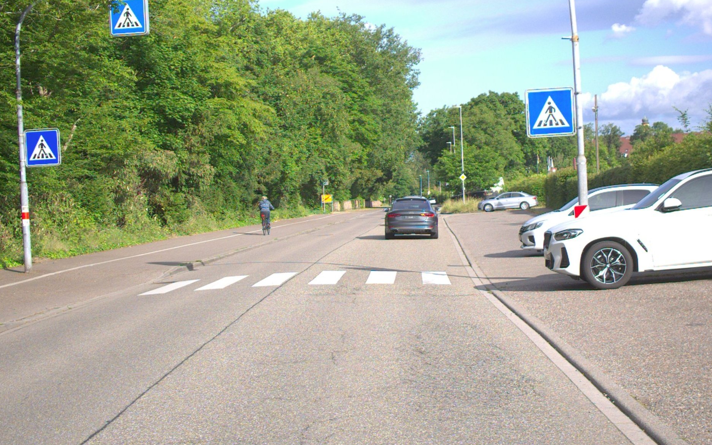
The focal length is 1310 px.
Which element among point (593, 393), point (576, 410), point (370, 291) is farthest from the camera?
point (370, 291)

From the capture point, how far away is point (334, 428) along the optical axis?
29.6ft

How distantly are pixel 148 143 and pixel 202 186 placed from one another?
45.0ft

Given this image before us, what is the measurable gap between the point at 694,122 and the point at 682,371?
33.7 metres

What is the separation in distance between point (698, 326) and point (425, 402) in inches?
212

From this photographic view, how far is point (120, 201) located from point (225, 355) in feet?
108

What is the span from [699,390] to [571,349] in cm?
295

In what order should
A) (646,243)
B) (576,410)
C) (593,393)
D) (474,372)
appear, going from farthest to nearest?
(646,243)
(474,372)
(593,393)
(576,410)

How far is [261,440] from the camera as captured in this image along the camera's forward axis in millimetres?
8627

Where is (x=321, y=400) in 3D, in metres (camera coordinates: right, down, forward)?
(-0.27, 1.37, 10.20)

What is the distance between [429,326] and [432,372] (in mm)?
4135

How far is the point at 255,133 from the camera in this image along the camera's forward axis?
71.4 meters

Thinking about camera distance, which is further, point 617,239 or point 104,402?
point 617,239

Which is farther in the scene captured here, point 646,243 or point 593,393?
point 646,243

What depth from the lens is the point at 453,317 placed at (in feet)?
56.2

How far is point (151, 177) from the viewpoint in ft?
175

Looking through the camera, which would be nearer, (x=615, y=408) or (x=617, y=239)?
(x=615, y=408)

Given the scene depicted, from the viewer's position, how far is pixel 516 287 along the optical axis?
900 inches

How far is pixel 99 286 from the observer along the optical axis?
88.4 ft

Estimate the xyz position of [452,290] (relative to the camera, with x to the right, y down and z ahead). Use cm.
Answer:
(167, 116, 2254)

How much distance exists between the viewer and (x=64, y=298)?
2382cm

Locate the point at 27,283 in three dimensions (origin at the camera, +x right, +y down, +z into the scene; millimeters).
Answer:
(-6811, 1251, 27099)

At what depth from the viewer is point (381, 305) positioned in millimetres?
19381
